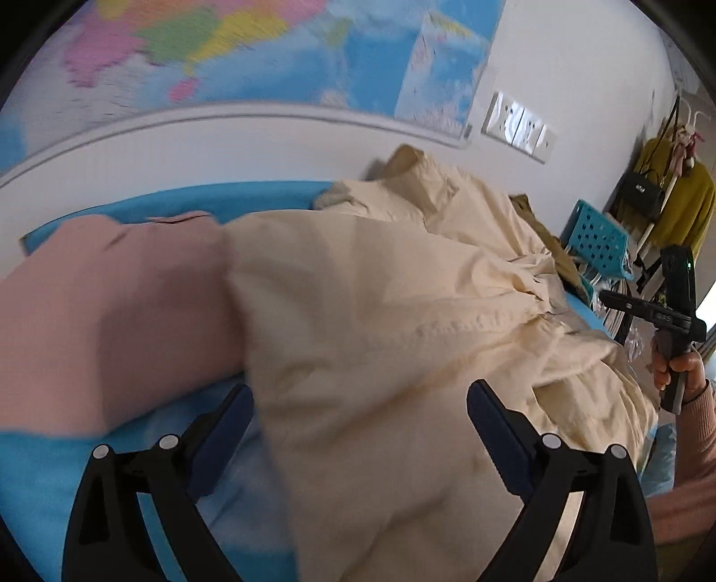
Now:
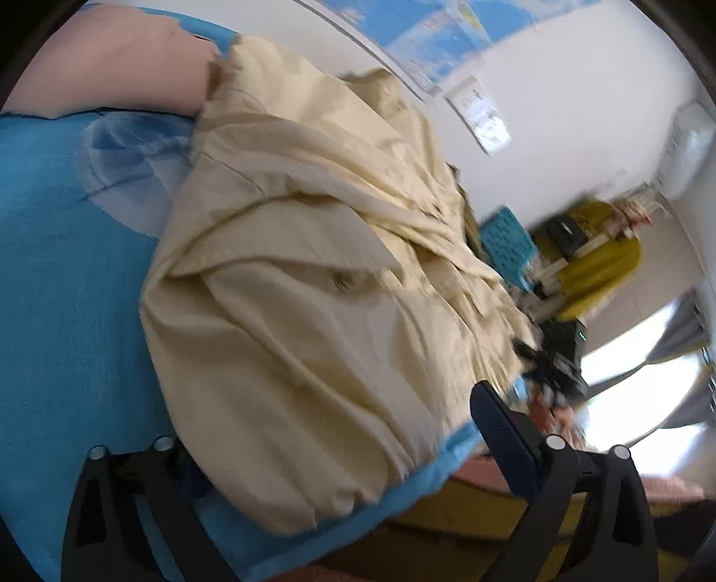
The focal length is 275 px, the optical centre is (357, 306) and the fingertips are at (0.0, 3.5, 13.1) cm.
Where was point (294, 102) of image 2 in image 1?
[341, 293]
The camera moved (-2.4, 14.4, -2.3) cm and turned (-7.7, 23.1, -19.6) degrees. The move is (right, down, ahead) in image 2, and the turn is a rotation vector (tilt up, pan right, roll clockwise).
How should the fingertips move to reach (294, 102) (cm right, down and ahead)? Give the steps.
In image 1: (341, 293)
Lens distortion: too large to triangulate
Depth by eye ≈ 19.8 cm
Right of the camera ≈ -5.9 cm
Down from the camera ≈ -18.9 cm
Offset = (right, down, depth) − fingertips = (-5.9, -18.9, 19.8) − (0.0, 3.5, 13.1) = (-5.9, -22.4, 6.7) cm
Between the fingers? no
